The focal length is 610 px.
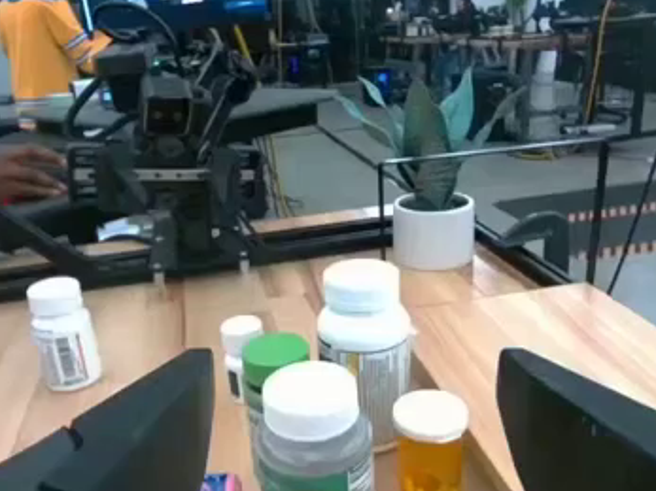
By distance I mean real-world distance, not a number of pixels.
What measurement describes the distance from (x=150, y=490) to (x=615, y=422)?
0.06 metres

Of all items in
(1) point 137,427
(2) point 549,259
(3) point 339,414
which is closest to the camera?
(1) point 137,427

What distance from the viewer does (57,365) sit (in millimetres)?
521

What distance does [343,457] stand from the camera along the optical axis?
30.3 centimetres

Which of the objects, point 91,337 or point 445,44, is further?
point 445,44

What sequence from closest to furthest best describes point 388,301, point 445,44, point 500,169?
1. point 388,301
2. point 500,169
3. point 445,44

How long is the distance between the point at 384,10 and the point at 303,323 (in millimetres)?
4549

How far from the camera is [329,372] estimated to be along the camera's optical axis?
328 millimetres

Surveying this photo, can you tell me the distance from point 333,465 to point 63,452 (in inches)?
9.97

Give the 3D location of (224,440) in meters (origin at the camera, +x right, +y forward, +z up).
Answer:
(-0.079, 0.455, -0.148)

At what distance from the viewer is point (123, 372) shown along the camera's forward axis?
21.96 inches

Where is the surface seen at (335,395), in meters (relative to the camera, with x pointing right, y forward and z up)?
(0.003, 0.309, -0.076)

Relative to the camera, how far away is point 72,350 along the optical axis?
1.707 ft

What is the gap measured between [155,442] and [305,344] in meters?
0.33

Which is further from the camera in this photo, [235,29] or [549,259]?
[235,29]

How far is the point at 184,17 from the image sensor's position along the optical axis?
118.8cm

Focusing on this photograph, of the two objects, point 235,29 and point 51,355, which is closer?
point 51,355

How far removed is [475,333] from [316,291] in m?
0.24

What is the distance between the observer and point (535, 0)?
4.60 metres

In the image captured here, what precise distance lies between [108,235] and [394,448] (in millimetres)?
616

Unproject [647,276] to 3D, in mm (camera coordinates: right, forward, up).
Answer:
(1297, 2529, -130)

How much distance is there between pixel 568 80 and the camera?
4.31m

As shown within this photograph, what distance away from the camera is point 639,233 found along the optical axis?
297.8cm
